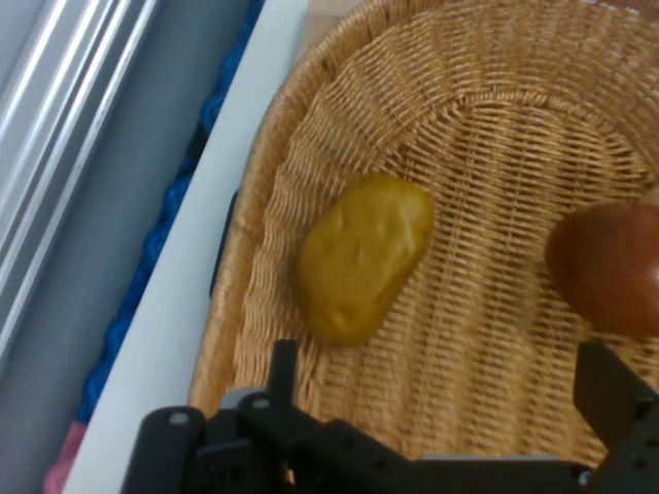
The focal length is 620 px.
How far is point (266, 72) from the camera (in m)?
0.404
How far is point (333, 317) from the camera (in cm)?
30.8
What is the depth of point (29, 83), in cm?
42.1
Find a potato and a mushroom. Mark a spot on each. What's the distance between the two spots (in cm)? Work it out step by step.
Potato: at (361, 256), depth ≈ 30.5 cm
Mushroom: at (607, 266), depth ≈ 28.3 cm
Gap across the image ≈ 10.9 cm
Depth gap = 30.5 - 28.3 = 2.2 cm
Distance = √(gap across the image² + depth gap²) = √(10.9² + 2.2²) = 11.1 cm
